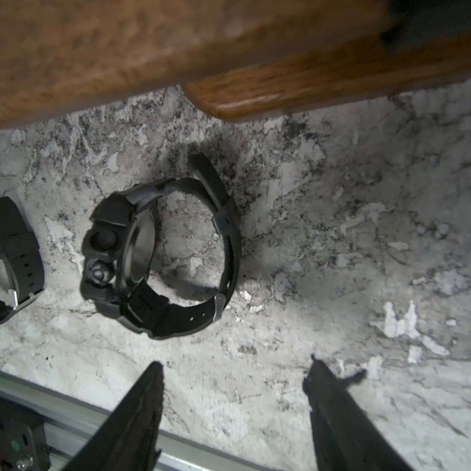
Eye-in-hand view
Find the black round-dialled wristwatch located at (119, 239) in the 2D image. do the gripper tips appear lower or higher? Lower
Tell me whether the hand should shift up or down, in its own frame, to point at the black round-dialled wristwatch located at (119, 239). Up
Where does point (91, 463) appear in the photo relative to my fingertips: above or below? Below
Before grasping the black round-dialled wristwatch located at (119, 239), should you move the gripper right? No
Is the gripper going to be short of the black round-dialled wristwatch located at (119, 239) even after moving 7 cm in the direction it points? No
